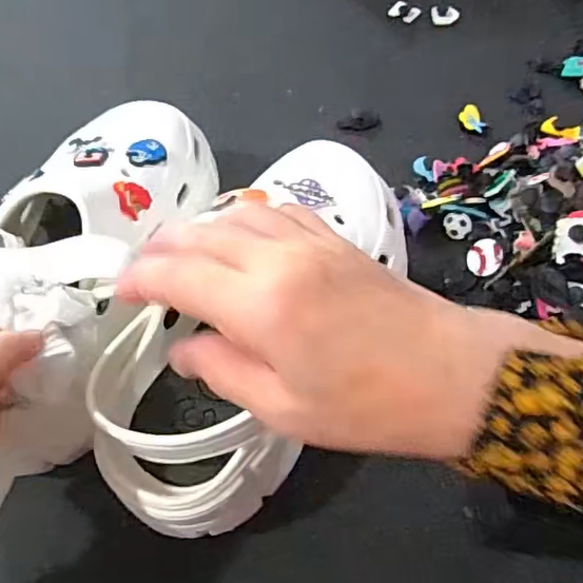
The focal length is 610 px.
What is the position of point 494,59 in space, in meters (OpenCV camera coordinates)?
(0.185, -0.212, 0.552)

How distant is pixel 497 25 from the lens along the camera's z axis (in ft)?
1.880

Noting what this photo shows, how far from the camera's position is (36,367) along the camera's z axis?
0.915 feet

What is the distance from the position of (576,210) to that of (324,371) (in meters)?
0.306

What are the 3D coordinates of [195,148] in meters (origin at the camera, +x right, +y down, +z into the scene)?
(-0.066, -0.099, 0.413)

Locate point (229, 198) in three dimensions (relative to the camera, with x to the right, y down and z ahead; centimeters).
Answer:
(-3.5, -5.3, 34.1)

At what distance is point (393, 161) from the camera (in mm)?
486

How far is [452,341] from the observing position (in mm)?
203

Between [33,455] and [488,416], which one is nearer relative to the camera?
[488,416]

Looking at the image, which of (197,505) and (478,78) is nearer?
(197,505)

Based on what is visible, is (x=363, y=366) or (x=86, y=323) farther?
(x=86, y=323)

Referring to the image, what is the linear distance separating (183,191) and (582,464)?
0.292 metres

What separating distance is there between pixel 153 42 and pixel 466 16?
307 millimetres

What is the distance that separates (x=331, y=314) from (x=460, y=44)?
0.463 m

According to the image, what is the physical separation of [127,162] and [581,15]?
47.1 cm

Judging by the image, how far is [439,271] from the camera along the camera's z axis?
0.424m

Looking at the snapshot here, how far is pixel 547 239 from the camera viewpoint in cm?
41.3

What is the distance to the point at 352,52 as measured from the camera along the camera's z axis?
56.8 cm

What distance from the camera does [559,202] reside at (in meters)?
0.424

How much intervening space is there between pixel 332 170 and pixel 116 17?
1.231 feet

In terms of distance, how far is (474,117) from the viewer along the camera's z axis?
49.7 cm

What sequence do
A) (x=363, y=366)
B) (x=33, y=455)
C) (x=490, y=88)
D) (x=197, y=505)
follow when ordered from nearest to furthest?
1. (x=363, y=366)
2. (x=197, y=505)
3. (x=33, y=455)
4. (x=490, y=88)

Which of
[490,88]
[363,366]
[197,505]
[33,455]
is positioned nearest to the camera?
[363,366]
